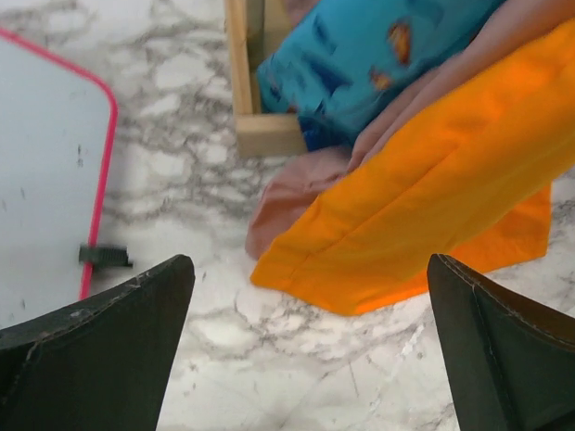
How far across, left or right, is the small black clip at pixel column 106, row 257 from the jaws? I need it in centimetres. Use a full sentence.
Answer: The side-to-side move that centers the gripper on the small black clip at pixel column 106, row 257 is 16.0 cm to the left.
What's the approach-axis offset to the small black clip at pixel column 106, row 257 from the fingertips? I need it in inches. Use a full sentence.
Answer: Along the tool axis, the small black clip at pixel column 106, row 257 sits beyond the tool tip by 3.4 in.
